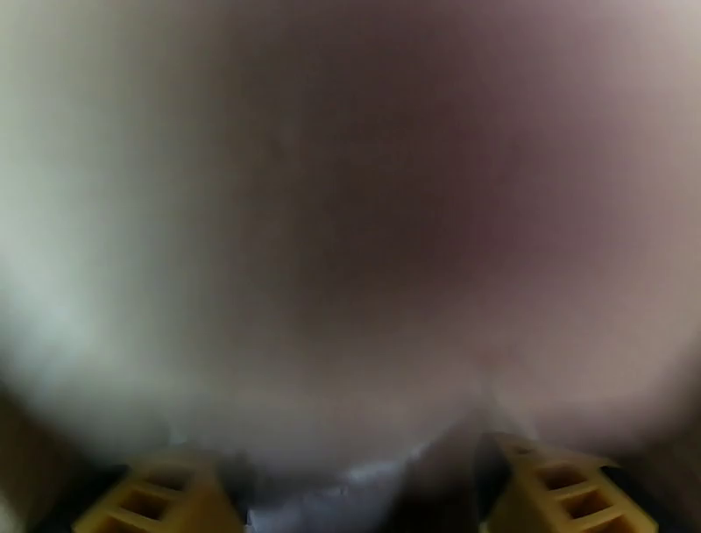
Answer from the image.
- How much distance lies between the surface at (236, 508) and the surface at (488, 521), point to point?
- 6.5 cm.
- Where along the depth axis is the surface at (152, 465), counting from the camera?
- 6.3 cm.
- How far is the surface at (236, 508) from me, looking through this camera?
- 7.4 cm.
- Checking: how far is the surface at (488, 521) from my camera right now?
- 7.3 cm.
- How far does the camera sit from the surface at (551, 458)?
- 7.0 cm.
- Work out how far the surface at (120, 470) is from the camera's viewpoint.
- 5.7 cm.
- What's the range from the camera to the surface at (152, 497)?
- 5.5 cm.
- What's the camera's distance to the surface at (502, 480)?
- 7.0 cm.
